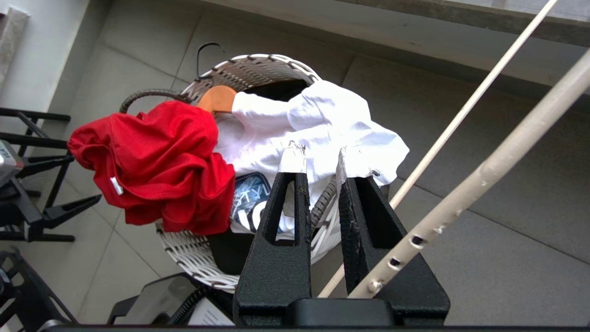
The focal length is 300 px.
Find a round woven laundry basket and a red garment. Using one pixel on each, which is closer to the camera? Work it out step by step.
Round woven laundry basket: at (250, 70), depth ≈ 46.5 cm
Red garment: at (150, 149), depth ≈ 38.9 cm
Depths: 38.9 < 46.5
Answer: red garment
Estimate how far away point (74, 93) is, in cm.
133.3
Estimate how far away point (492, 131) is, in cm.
57.6
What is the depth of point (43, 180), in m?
1.34
